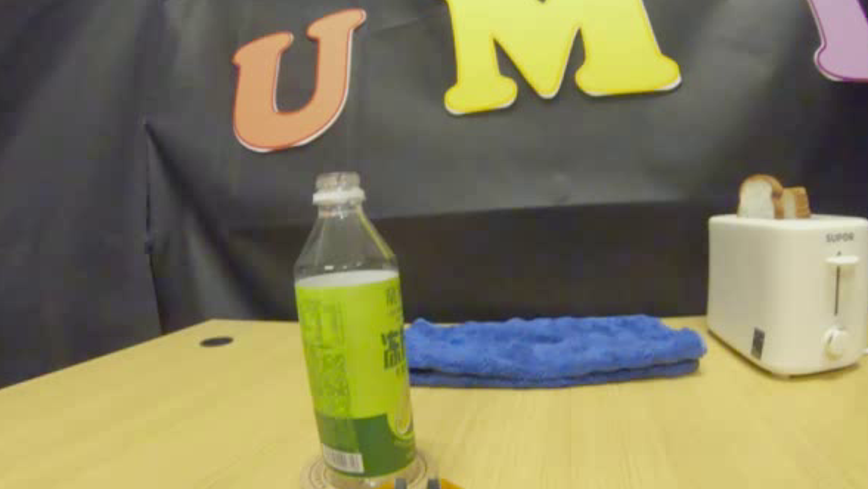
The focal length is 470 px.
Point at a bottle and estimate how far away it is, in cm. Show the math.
Location: (349, 300)
Edges: (302, 338), (403, 327)
Span in the image = √((403 − 302)² + (338 − 327)²) = 102 px
Actual span ≈ 5.5 cm
Distance = focal length × actual span ÷ span in the image = 470 × 5.5 ÷ 102 = 25.3 cm
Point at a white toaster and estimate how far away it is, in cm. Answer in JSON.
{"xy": [789, 263], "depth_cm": 31.3}
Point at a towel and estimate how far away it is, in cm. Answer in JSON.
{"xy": [545, 352], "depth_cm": 45.7}
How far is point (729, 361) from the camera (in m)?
0.399
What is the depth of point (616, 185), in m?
0.562
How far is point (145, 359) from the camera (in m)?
0.586
